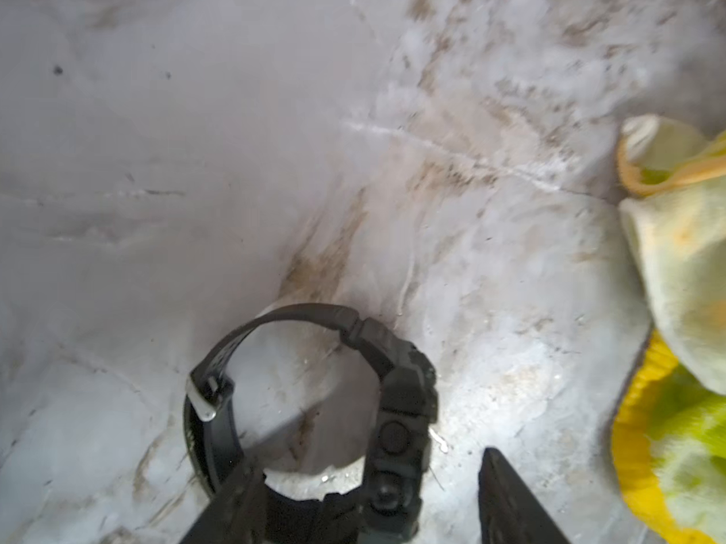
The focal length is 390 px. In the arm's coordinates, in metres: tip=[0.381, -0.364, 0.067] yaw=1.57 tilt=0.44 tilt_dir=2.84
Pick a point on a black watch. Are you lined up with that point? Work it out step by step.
Black watch: at (394, 433)
Spot straight below the gripper: (361, 465)
Offset right in the image ≈ 0.009 m
Offset up in the image ≈ 0.007 m
Image right, in the arm's axes = (cos(yaw), sin(yaw)) = (cos(1.57), sin(1.57)) = (0.001, 1.000)
Image up, in the arm's axes = (-sin(yaw), cos(yaw)) = (-1.000, 0.001)
Move = offset right · image right + offset up · image up = 0.009 · (0.001, 1.000) + 0.007 · (-1.000, 0.001) = (-0.007, 0.009) m
New position = tip + move = (0.381, -0.364) + (-0.007, 0.009) = (0.374, -0.355) m
Length of the move = √((-0.007)² + 0.009²) = 0.011 m
Lined up (within 0.02 m)? 0.011 < 0.02, so yes
